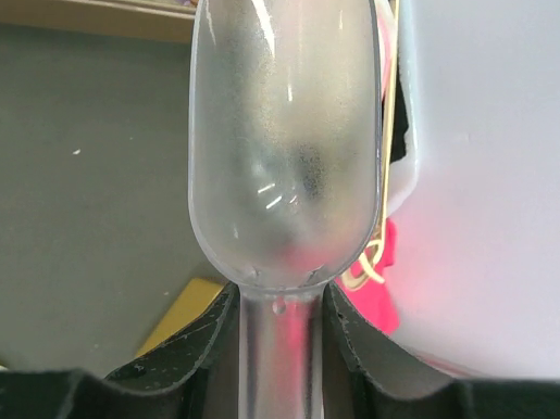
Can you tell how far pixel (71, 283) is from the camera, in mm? 378 millimetres
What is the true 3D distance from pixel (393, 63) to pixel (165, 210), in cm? 30.8 centimetres
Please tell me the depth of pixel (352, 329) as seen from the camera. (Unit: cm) 9.7 centimetres
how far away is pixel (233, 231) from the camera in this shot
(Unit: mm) 124 millimetres
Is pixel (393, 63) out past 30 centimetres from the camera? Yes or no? yes
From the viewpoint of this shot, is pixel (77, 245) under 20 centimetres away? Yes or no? no
